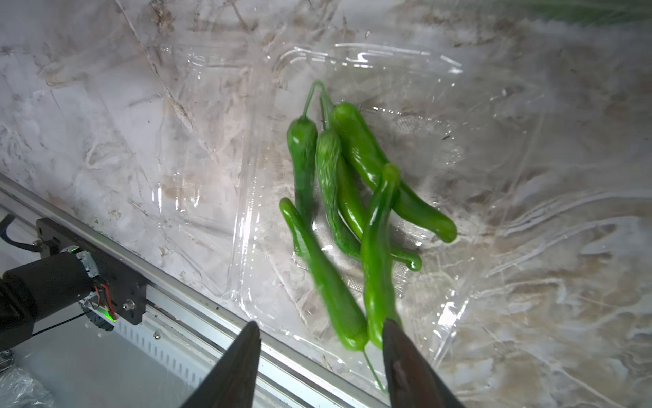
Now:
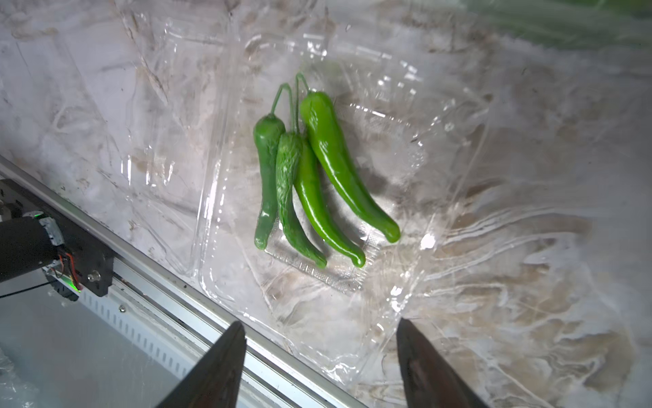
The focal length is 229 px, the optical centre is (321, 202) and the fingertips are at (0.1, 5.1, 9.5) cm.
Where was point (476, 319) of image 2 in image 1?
[533, 319]
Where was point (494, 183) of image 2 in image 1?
[538, 171]
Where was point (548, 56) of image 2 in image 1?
[586, 34]
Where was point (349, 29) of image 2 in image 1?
[368, 35]
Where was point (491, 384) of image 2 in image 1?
[557, 390]
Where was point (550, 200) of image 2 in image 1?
[605, 184]
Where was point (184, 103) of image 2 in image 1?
[209, 127]
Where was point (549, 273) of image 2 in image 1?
[613, 262]
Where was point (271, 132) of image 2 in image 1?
[306, 135]
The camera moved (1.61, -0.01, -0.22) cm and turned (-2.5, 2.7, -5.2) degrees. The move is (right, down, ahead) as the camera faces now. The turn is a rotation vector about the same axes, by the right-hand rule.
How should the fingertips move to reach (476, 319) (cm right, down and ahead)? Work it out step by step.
In image 1: (533, 319)
Lens distortion: small
Without the rotation = (533, 319) rotated by (2.5, -2.7, 5.2) degrees = (499, 319)
Disparity in x = 499 - 476 = 23 px
Pixels from centre = 499 - 321 = 178 px
Depth = (focal length * move right - pixels from centre * move ahead) / disparity = (229 * 1.61 - 178 * (-0.22)) / 23 = (368.69 - (-39.16)) / 23 = 407.85 / 23 = 17.7 cm
Right of the camera ≈ 12.1 cm
Down from the camera ≈ 8.4 cm
Offset = (right, down, depth) - fingertips = (12.1, 8.4, 17.7) - (0.1, 5.1, 9.5) = (12.0, 3.3, 8.2) cm
Between the fingers? no
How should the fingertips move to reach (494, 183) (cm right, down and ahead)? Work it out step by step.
In image 1: (538, 171)
Lens distortion: small
Without the rotation = (538, 171) rotated by (2.5, -2.7, 5.2) degrees = (522, 181)
Disparity in x = 522 - 494 = 28 px
Pixels from centre = 522 - 321 = 201 px
Depth = (focal length * move right - pixels from centre * move ahead) / disparity = (229 * 1.61 - 201 * (-0.22)) / 28 = (368.69 - (-44.22)) / 28 = 412.91 / 28 = 14.7 cm
Right of the camera = (x - centre x) * depth / focal length = (494 - 321) * 14.7 / 229 = 11.1 cm
Down from the camera = (y - centre y) * depth / focal length = (183 - 202) * 14.7 / 229 = -1.2 cm
Offset = (right, down, depth) - fingertips = (11.1, -1.2, 14.7) - (0.1, 5.1, 9.5) = (11.0, -6.3, 5.2) cm
Between the fingers? no
